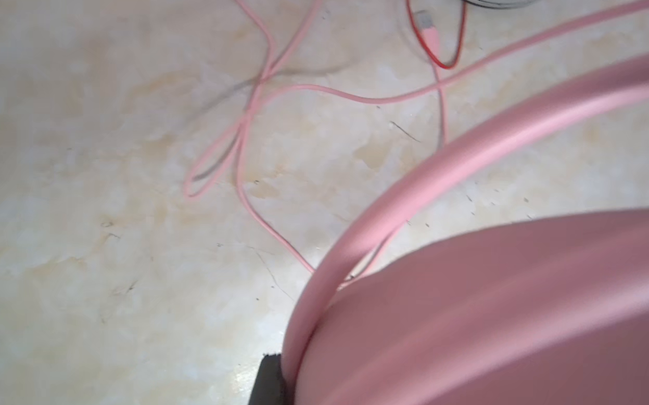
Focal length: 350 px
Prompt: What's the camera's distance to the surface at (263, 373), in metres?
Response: about 0.089 metres

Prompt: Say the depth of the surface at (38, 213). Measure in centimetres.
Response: about 29.5 centimetres

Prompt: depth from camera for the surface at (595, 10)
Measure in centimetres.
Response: about 39.4 centimetres

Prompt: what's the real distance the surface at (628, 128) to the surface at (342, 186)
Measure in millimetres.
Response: about 313 millimetres

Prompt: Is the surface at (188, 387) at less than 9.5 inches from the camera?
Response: no

